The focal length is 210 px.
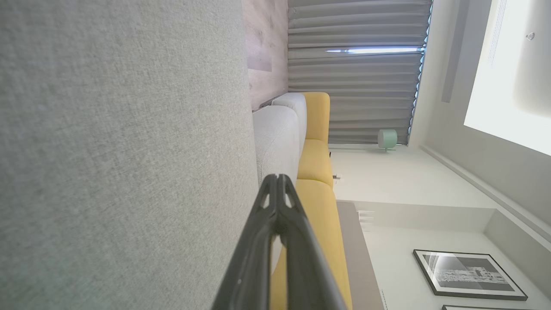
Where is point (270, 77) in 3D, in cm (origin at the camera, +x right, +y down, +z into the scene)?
(-5.0, -88.5, 213.6)

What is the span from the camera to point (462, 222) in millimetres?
1863

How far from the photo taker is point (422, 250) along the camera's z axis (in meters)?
1.689

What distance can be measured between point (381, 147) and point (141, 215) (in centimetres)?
341.0

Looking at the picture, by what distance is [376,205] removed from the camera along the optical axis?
6.367 ft

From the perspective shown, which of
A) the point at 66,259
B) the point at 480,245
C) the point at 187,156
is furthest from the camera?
the point at 480,245

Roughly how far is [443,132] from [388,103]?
0.866 meters

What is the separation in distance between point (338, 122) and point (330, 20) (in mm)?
1501

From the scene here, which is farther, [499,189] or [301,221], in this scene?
[499,189]

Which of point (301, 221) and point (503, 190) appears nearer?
point (301, 221)

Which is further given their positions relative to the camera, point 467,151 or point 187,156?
point 467,151

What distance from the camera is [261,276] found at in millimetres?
59

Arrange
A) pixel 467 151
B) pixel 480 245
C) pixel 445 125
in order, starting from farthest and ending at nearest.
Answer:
pixel 445 125 → pixel 467 151 → pixel 480 245

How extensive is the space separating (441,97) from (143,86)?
12.786 ft

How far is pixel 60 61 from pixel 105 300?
0.425 feet

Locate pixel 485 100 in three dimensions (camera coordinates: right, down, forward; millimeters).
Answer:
(2379, -718, 2263)

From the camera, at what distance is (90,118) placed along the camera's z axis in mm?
105

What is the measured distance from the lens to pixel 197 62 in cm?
19.6

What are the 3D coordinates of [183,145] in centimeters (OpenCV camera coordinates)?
(-7.8, -1.6, 17.8)

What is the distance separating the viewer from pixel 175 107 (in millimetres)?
168

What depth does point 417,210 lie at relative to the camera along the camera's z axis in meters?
1.896

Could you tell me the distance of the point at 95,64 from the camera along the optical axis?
10.7 centimetres

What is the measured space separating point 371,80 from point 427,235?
7.735 ft
